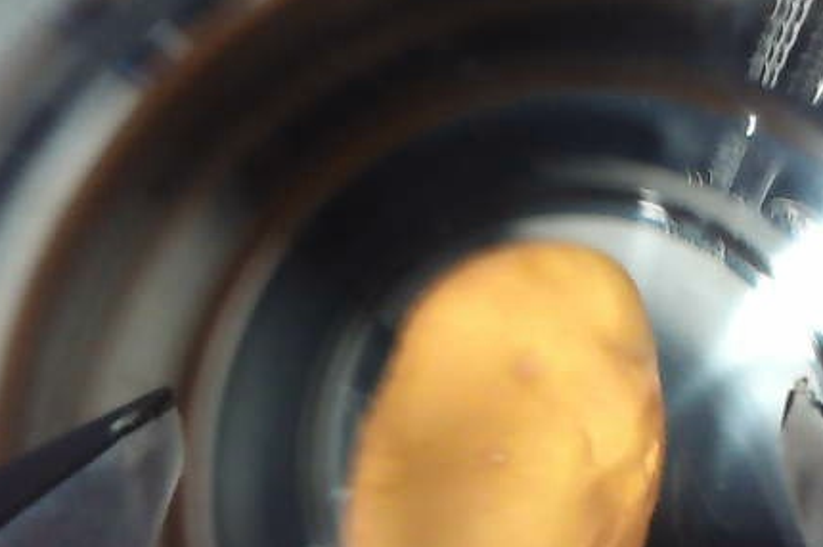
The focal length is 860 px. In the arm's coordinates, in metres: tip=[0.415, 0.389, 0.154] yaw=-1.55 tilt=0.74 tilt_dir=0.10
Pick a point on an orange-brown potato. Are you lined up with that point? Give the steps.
Orange-brown potato: at (508, 442)
Going straight down, the gripper lands at: (489, 430)
Offset right in the picture ≈ 0.003 m
Offset up in the picture ≈ -0.002 m
Picture right, in the arm's axes = (cos(yaw), sin(yaw)) = (cos(-1.55), sin(-1.55)) = (0.021, -1.000)
Picture up, in the arm's axes = (-sin(yaw), cos(yaw)) = (1.000, 0.021)
Move = offset right × picture right + offset up × picture up = 0.003 × (0.021, -1.000) + (-0.002) × (1.000, 0.021) = (-0.002, -0.003) m
Target = tip + move = (0.415, 0.389) + (-0.002, -0.003) = (0.413, 0.386) m
Distance to move = √((-0.002)² + (-0.003)²) = 0.004 m
Lined up (within 0.02 m)? 0.004 < 0.02, so yes
